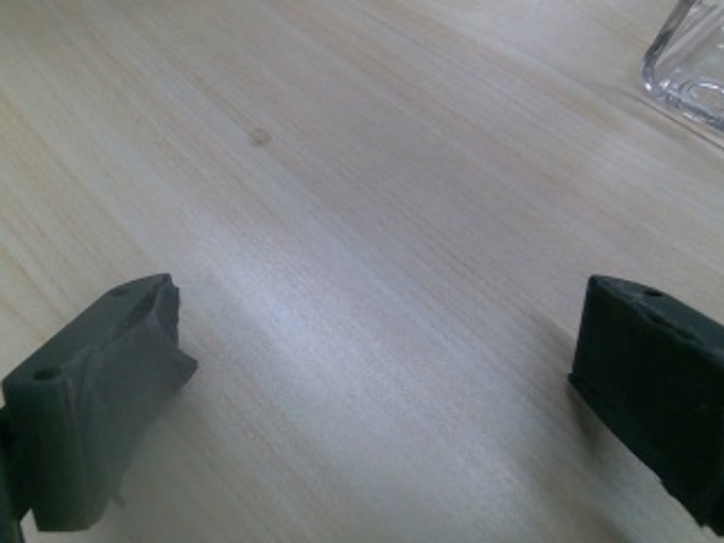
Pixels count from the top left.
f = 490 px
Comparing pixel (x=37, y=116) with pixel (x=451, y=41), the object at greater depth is pixel (x=451, y=41).
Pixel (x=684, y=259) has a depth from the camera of 11.9 cm.
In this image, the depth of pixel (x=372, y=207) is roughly 12.2 cm.
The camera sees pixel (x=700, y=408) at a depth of 6.6 cm.
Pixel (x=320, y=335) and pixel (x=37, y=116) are 10.5 cm apart.
